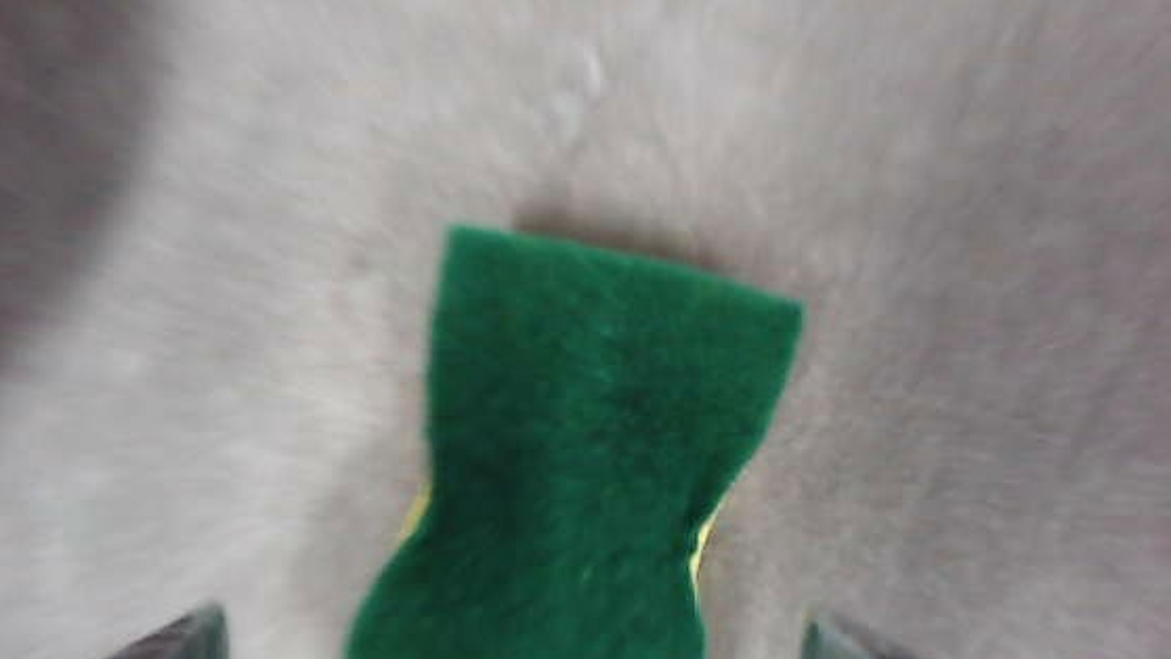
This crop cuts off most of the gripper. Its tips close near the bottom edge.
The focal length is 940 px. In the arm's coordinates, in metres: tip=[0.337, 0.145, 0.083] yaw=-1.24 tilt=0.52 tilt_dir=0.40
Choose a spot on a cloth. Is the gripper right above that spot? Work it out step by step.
Cloth: at (576, 525)
Spot straight below the gripper: (520, 621)
Gap right in the image ~ 0.010 m
Gap up in the image ~ 0.017 m
Image right, in the arm's axes = (cos(yaw), sin(yaw)) = (cos(-1.24), sin(-1.24)) = (0.325, -0.946)
Image up, in the arm's axes = (-sin(yaw), cos(yaw)) = (0.946, 0.325)
Move = gap right * image right + gap up * image up = 0.010 * (0.325, -0.946) + 0.017 * (0.946, 0.325) = (0.019, -0.004) m
New position = tip + move = (0.337, 0.145) + (0.019, -0.004) = (0.356, 0.141) m
Distance to move = sqrt(0.019**2 + (-0.004)**2) = 0.019 m
Lined up (within 0.02 m)? 0.019 < 0.02, so yes
